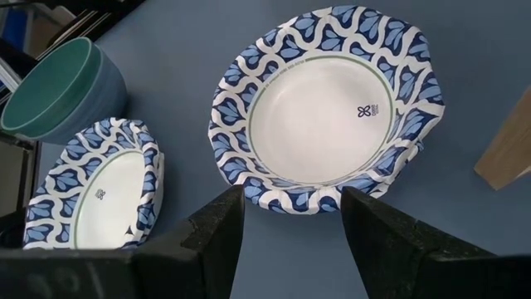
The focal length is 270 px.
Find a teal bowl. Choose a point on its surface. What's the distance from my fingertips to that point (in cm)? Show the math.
Where the fingertips would meet: pixel (297, 198), depth ≈ 10.9 cm
Teal bowl: pixel (54, 87), depth ≈ 39.0 cm
Forward = object depth − fingertip depth = 39.0 − 10.9 = 28.1 cm
Right of the fingertips ≈ -33.0 cm
Down from the fingertips ≈ -11.4 cm
Total distance = √(forward² + right² + down²) = √(28.1² + (-33.0)² + (-11.4)²) = 44.8 cm
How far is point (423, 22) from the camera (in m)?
0.263
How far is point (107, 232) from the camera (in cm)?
30.6
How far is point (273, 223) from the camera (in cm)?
23.9
